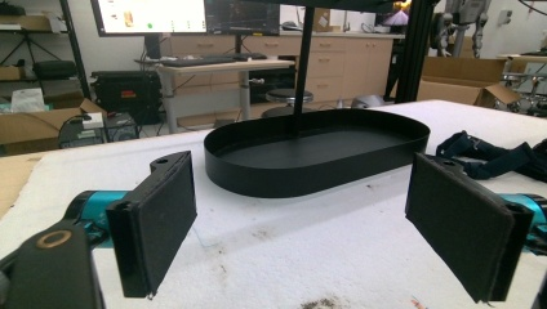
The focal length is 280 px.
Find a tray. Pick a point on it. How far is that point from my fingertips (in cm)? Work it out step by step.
Where the fingertips would meet: at (297, 173), depth ≈ 11.4 cm
Tray: at (294, 171), depth ≈ 25.2 cm
Forward = object depth − fingertip depth = 25.2 − 11.4 = 13.8 cm
Right of the fingertips ≈ 0.9 cm
Down from the fingertips ≈ 0.8 cm
Straight-line distance = √(forward² + right² + down²) = √(13.8² + 0.9² + 0.8²) = 13.9 cm
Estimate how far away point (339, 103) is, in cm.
290.5
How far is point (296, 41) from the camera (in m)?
2.423
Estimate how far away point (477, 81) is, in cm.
174.7
